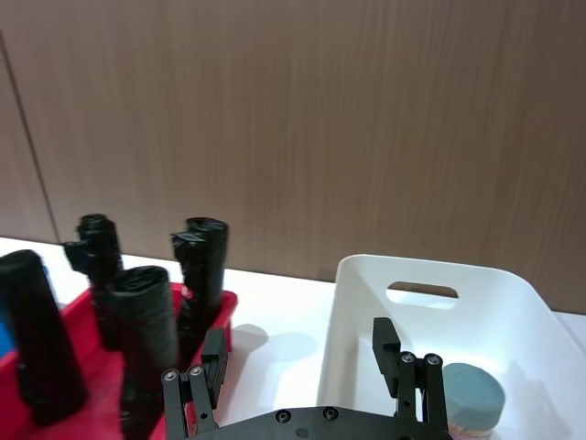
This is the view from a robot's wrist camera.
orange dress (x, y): Not in view.
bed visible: No.
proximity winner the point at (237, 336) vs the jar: jar
